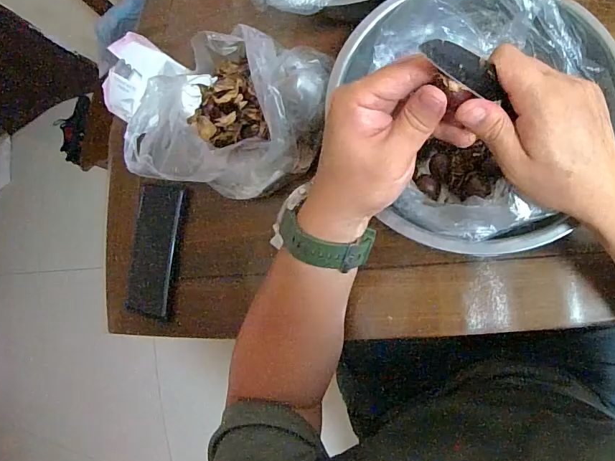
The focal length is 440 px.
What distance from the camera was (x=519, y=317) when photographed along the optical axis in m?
0.368

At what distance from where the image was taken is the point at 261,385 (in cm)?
38.6

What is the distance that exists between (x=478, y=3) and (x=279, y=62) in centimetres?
19.7

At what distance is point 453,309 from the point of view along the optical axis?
0.388 metres

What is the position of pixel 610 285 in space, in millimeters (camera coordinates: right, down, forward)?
(284, 53, 344)

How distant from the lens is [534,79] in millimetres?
220

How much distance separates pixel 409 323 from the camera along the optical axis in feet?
1.331

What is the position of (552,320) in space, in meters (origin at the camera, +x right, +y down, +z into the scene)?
(0.227, 0.087, 0.363)

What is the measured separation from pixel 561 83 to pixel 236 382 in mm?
371

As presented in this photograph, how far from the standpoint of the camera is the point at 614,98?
0.289 meters

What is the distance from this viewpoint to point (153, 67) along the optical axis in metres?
0.496

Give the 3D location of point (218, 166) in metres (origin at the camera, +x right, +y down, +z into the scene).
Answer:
(-0.081, -0.055, 0.384)

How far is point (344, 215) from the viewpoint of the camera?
29.2 cm

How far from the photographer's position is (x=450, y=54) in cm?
21.8
